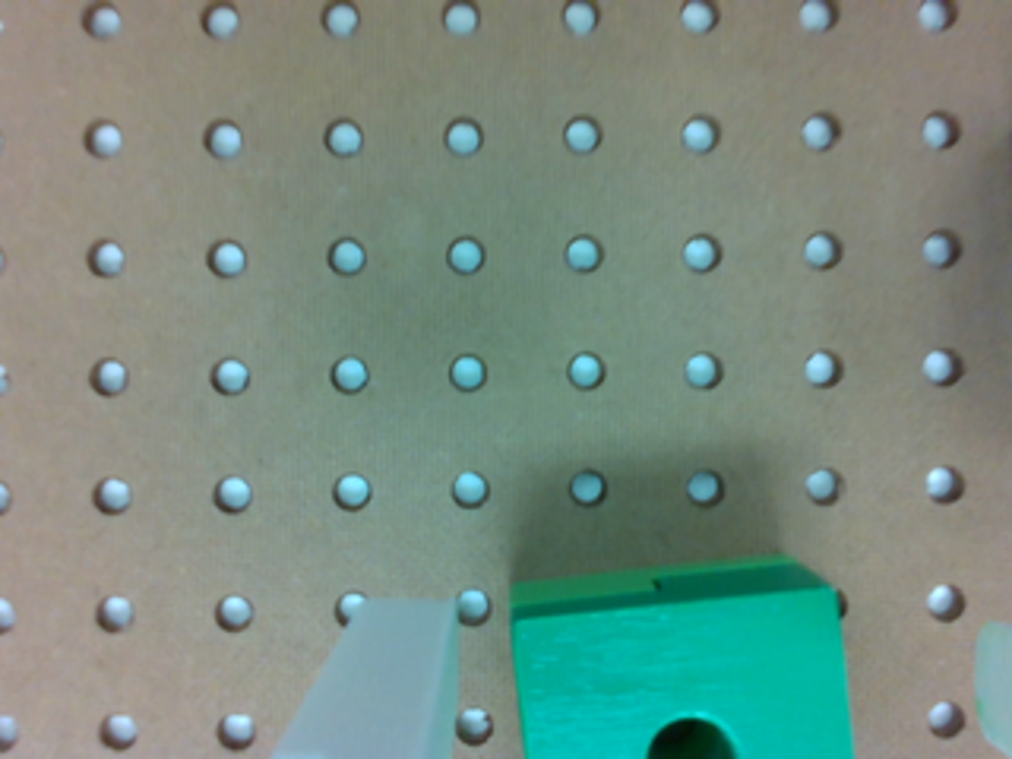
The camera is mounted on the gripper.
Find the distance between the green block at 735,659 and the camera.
6.7in
